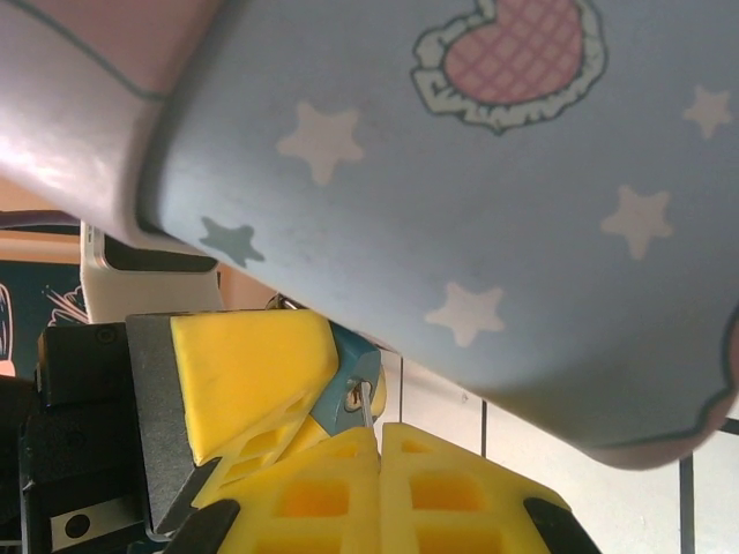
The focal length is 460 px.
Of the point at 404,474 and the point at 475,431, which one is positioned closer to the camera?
the point at 404,474

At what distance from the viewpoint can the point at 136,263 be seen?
165 millimetres

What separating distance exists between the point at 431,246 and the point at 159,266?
0.145 meters

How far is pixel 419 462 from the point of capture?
7.4cm

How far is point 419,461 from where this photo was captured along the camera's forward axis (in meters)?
0.074

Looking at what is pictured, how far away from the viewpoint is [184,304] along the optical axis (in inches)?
6.93

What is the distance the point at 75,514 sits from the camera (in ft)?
0.422

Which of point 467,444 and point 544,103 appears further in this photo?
point 467,444

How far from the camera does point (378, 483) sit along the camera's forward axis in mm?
68

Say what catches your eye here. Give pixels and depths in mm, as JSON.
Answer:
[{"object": "key", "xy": [365, 406], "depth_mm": 114}, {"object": "padlock", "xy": [343, 387], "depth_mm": 104}]

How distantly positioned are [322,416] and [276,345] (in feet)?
0.071

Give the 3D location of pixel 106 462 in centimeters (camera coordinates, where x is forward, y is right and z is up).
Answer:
(13.3, -7.7, -5.3)

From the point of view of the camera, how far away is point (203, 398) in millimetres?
100

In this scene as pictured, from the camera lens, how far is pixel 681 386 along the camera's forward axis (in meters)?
0.049

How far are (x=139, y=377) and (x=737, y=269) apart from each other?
13.0 cm

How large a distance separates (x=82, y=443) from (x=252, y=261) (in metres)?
0.110

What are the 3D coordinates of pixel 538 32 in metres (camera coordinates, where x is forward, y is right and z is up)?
(0.048, 0.018, 0.026)

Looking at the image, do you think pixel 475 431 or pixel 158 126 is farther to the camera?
pixel 475 431
